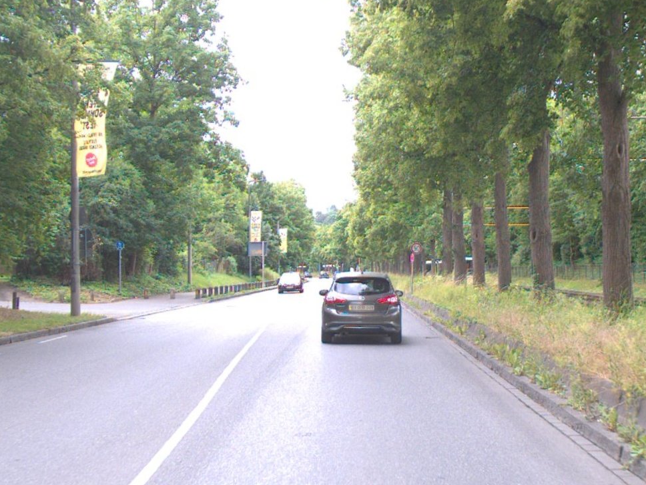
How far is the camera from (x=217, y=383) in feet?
49.3

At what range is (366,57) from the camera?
78.7ft

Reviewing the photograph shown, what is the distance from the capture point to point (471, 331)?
25223mm

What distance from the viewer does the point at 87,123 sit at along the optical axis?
112 ft

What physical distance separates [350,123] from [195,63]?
27.3 meters

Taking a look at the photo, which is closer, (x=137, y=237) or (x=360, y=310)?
(x=360, y=310)

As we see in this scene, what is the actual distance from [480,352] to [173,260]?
59861 mm

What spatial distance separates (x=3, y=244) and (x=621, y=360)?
2816cm

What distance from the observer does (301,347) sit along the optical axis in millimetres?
22531

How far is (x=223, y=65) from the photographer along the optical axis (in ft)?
201

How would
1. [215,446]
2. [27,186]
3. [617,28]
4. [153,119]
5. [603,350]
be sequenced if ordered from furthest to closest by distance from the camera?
[153,119]
[27,186]
[617,28]
[603,350]
[215,446]

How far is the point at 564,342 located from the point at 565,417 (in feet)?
7.70

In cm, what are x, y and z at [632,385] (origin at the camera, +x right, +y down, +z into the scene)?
(271, 119, 928)

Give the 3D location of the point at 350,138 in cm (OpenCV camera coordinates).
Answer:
(97, -349, 3807)

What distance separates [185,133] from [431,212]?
57.4ft

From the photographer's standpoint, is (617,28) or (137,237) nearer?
(617,28)

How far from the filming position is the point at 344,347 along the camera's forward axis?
2248cm

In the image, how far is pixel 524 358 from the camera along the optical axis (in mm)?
15331

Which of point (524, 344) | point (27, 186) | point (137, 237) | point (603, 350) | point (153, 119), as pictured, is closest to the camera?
point (603, 350)

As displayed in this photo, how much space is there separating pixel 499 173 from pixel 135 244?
99.0ft

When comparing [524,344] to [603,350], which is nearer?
[603,350]

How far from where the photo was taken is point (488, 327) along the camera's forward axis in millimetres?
22791

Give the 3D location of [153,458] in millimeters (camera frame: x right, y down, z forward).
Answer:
(-1397, 1701, 8966)
